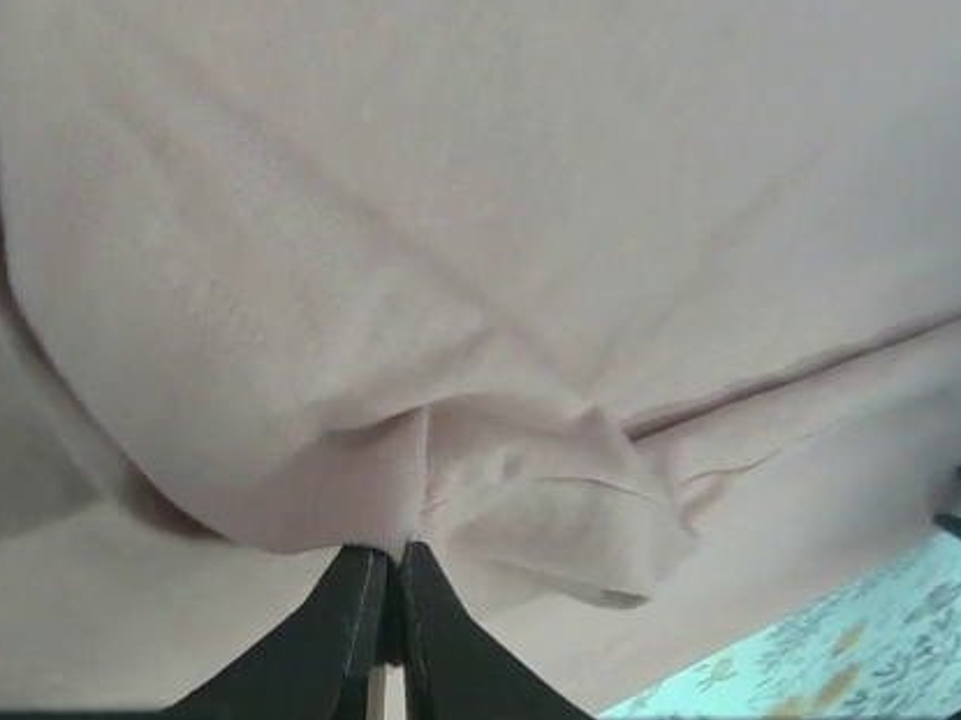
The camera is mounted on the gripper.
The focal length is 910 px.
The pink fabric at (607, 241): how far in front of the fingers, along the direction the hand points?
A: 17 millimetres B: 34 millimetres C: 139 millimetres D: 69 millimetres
D
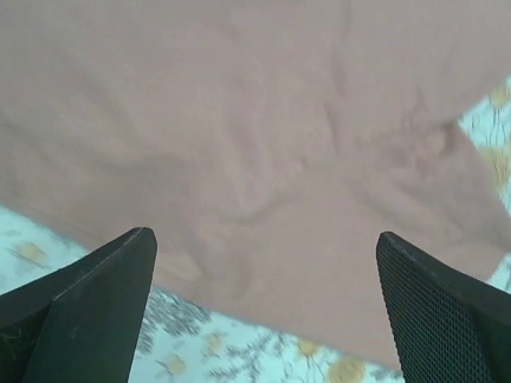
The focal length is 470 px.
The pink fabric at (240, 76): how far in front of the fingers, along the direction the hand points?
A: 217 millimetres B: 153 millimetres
B
